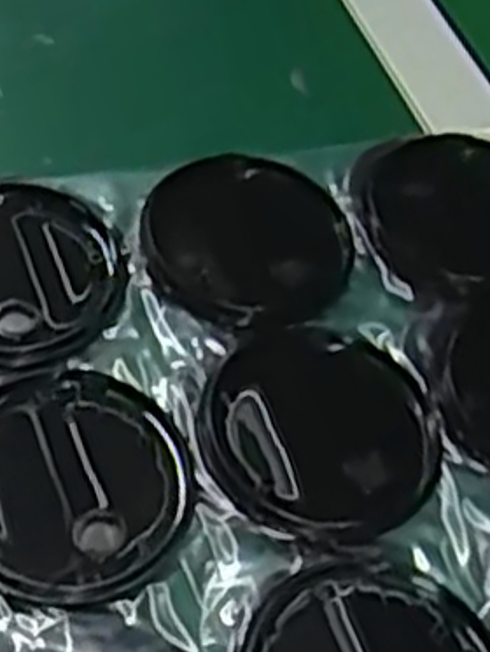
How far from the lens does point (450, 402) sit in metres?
0.390

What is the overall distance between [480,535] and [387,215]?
5.20 inches

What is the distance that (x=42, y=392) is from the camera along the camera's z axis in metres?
0.359

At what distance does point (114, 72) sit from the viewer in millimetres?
490

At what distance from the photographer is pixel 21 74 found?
468mm

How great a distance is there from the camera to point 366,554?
0.343 meters

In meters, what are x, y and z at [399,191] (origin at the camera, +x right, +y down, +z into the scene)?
(0.060, -0.053, 0.439)

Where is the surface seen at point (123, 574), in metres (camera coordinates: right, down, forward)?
(-0.036, 0.072, 0.329)

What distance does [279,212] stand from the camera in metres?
0.420

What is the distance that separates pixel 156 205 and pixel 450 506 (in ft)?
0.495

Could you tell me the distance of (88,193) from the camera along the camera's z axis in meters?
0.416

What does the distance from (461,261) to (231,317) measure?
90 millimetres

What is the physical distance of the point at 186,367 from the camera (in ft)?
1.254

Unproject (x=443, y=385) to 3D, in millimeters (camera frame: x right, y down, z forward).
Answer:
(68, 20, 393)

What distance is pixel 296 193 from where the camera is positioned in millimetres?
425

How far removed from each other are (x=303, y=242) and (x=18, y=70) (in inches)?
5.91

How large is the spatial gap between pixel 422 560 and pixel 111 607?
9.6 centimetres
